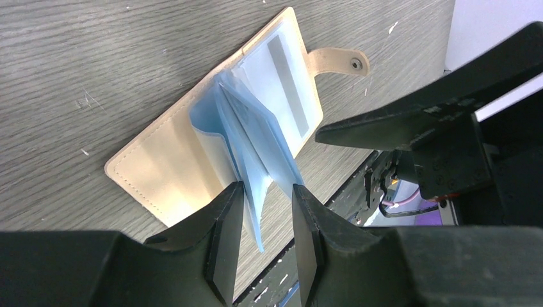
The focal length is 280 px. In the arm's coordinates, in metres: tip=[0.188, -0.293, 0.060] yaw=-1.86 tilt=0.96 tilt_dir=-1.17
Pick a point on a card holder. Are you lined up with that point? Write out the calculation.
Card holder: at (162, 169)
Spot straight below the gripper: (253, 183)
Error right in the image ≈ -0.033 m
Error up in the image ≈ 0.009 m
Image right, in the arm's axes = (cos(yaw), sin(yaw)) = (cos(-1.86), sin(-1.86)) = (-0.285, -0.958)
Image up, in the arm's axes = (-sin(yaw), cos(yaw)) = (0.958, -0.285)
Move = error right · image right + error up · image up = -0.033 · (-0.285, -0.958) + 0.009 · (0.958, -0.285) = (0.018, 0.029) m
New position = tip + move = (0.188, -0.293) + (0.018, 0.029) = (0.206, -0.264) m
Distance to move = √(0.018² + 0.029²) = 0.034 m
Lined up (within 0.02 m)? 0.034 ≥ 0.02, so no
